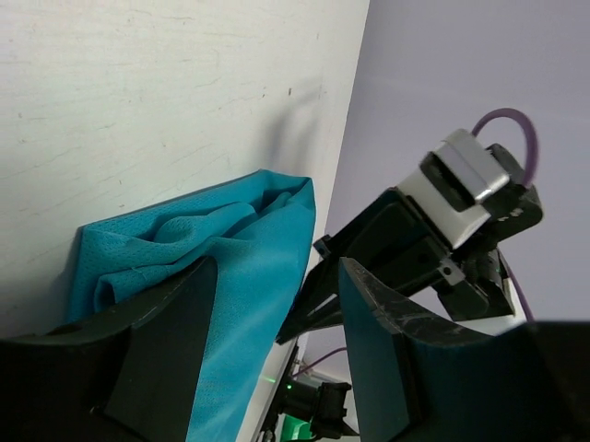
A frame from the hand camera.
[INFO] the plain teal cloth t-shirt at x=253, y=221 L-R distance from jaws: Left by 1.4 cm
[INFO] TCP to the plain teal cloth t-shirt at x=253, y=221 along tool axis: 4.6 cm
